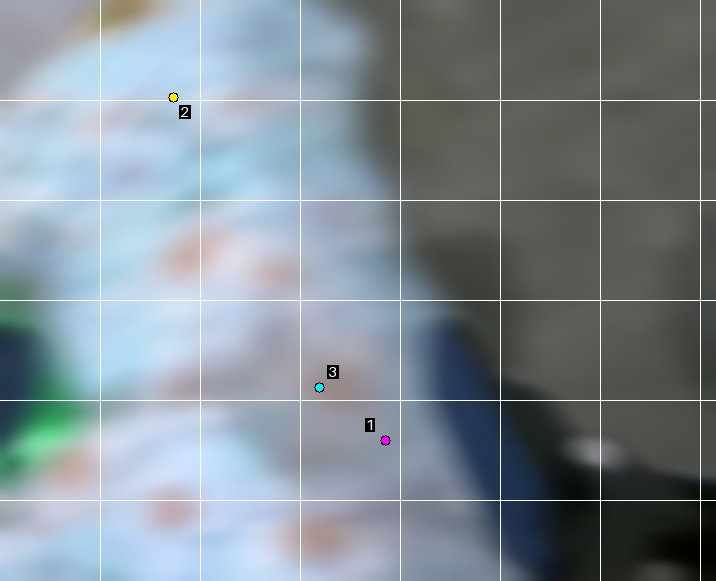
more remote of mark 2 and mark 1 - Mark 2.
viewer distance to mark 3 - 0.229 metres.
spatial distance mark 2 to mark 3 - 0.240 metres.
